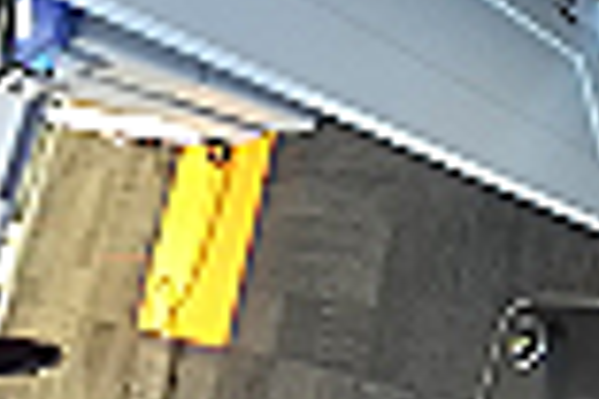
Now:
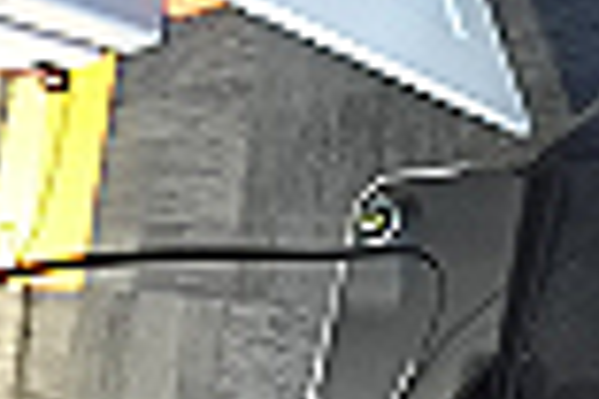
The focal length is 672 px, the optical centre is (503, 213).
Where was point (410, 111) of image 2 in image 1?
[548, 218]
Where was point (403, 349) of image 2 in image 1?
out of view
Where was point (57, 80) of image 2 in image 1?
[220, 151]
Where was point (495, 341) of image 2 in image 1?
out of view
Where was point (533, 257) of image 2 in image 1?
out of view
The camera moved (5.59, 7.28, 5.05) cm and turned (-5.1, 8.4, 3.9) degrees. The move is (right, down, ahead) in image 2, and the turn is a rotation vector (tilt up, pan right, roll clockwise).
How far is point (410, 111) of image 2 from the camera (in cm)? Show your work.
Match in image 1: (548, 218)
Lens distortion: small
Without the rotation = (548, 218) rotated by (5.1, -8.4, -3.9) degrees = (447, 158)
Shift in y = 158 - 111 = 47 px
Pixels from centre = 158 - 213 = -55 px
Depth = (focal length * move down - pixels from centre * move ahead) / shift = (672 * 7.28 - (-55) * 5.05) / 47 = (4892.16 - (-277.75)) / 47 = 5169.91 / 47 = 110.0 cm
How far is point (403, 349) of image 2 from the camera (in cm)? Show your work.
Match in image 1: out of view, so can't triangulate
Estimated depth ~ 68.3 cm
